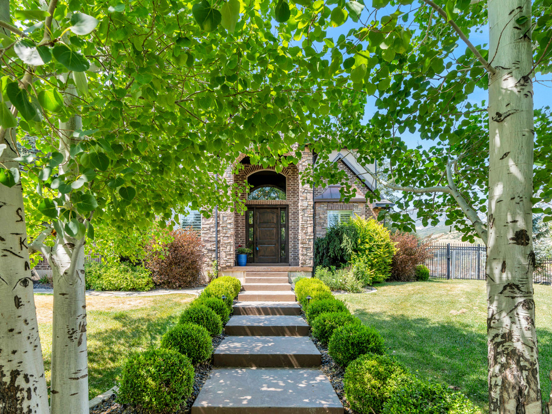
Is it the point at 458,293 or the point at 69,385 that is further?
the point at 458,293

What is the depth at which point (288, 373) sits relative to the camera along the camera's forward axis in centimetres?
449

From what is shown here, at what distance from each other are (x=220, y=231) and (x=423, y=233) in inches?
648

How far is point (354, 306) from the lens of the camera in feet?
29.1

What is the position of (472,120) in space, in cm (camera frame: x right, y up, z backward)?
(272, 119, -414)

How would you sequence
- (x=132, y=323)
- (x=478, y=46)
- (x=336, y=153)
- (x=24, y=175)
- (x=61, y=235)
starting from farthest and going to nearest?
(x=336, y=153) → (x=132, y=323) → (x=478, y=46) → (x=24, y=175) → (x=61, y=235)

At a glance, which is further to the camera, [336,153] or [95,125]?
[336,153]

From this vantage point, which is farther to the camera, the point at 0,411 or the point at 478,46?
the point at 478,46

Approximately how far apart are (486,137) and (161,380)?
452 centimetres

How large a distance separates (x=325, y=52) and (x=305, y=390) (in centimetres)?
395

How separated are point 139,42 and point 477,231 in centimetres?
278

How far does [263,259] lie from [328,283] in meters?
3.18

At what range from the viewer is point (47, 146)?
293 centimetres

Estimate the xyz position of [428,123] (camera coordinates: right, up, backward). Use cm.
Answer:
(156, 86, -308)

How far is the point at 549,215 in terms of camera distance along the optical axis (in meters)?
2.62

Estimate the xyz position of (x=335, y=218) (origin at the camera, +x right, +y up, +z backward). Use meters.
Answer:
(2.77, -0.54, -13.73)

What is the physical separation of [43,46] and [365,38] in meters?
1.43

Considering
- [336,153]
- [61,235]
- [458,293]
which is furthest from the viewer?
[336,153]

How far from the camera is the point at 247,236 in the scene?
12925 millimetres

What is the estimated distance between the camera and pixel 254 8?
8.57 feet

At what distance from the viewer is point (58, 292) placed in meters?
2.54

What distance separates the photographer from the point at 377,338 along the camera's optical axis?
4088 millimetres

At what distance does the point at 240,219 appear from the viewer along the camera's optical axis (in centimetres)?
1288
